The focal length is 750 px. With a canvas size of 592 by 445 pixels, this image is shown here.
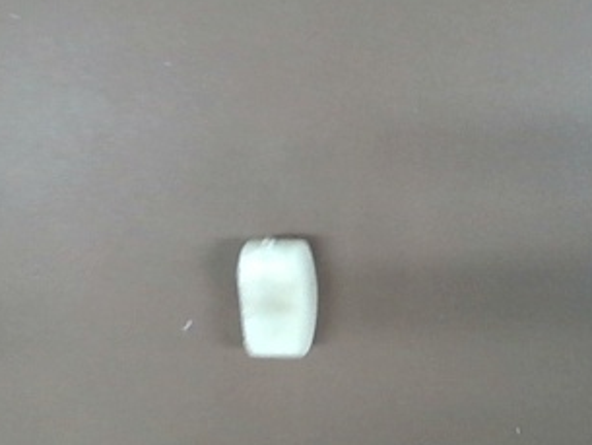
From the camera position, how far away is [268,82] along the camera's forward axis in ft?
1.355

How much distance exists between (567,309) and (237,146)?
0.206m

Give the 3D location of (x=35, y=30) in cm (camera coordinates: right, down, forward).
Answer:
(-14.5, -10.7, 40.6)

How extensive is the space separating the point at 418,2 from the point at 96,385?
11.06 inches

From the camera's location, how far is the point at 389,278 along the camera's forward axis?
16.84 inches

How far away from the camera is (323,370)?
43.3 centimetres

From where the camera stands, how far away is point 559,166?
0.423 metres

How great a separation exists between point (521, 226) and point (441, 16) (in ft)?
0.405

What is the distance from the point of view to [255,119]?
41.5cm

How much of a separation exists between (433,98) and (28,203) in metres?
0.234

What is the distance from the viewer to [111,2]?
0.406 m

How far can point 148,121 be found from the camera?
414 millimetres

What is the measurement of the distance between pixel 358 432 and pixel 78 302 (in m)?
0.177

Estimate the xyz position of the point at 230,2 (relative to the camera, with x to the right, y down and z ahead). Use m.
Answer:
(-0.037, -0.120, 0.407)

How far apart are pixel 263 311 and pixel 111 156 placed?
12.5 cm

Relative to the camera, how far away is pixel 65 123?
1.354 ft

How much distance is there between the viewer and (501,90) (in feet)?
1.368

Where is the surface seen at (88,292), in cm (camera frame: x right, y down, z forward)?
(-11.9, 4.0, 42.4)
